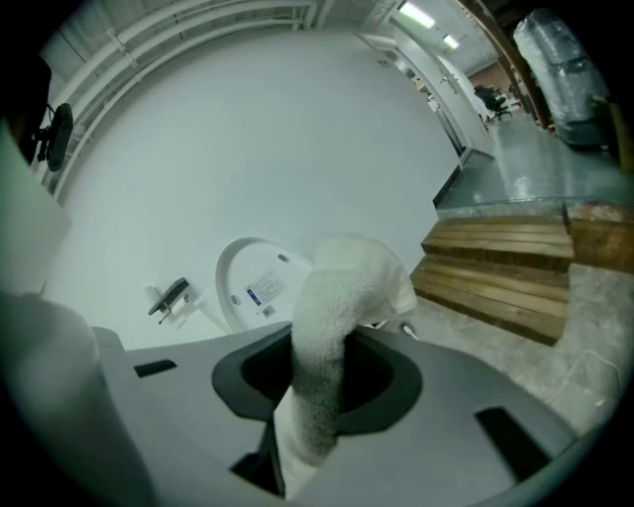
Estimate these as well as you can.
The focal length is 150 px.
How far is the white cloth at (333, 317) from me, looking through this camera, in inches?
It's roughly 3.0in from the lens.
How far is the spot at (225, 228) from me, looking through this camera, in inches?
It's roughly 26.8in from the lens.
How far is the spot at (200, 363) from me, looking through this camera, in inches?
It's roughly 1.6in from the lens.
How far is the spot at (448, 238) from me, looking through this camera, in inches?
It's roughly 35.0in from the lens.
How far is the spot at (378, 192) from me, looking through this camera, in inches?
It's roughly 36.1in from the lens.
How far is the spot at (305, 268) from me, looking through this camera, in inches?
It's roughly 24.4in from the lens.
